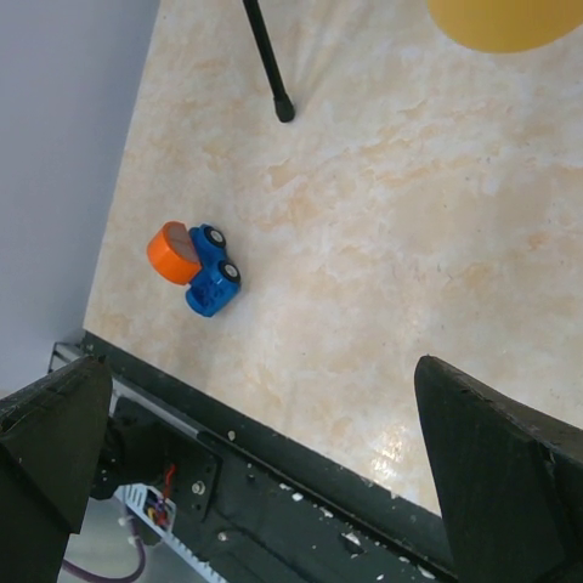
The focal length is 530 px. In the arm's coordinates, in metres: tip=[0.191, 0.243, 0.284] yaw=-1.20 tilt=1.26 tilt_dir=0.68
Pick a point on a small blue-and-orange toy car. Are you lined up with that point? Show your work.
Small blue-and-orange toy car: at (187, 255)
Where the gripper would land if lowered straight down: (544, 407)
Error right in the image ≈ -0.300 m
Error up in the image ≈ 0.159 m
Image right, in the arm's axes = (cos(yaw), sin(yaw)) = (cos(-1.20), sin(-1.20)) = (0.362, -0.932)
Image up, in the arm's axes = (-sin(yaw), cos(yaw)) = (0.932, 0.362)
Move = error right * image right + error up * image up = -0.300 * (0.362, -0.932) + 0.159 * (0.932, 0.362) = (0.040, 0.337) m
Goal = tip + move = (0.191, 0.243) + (0.040, 0.337) = (0.231, 0.580) m
Distance to move = sqrt(0.040^2 + 0.337^2) = 0.339 m
Lined up (within 0.02 m)? 0.339 >= 0.02, so no
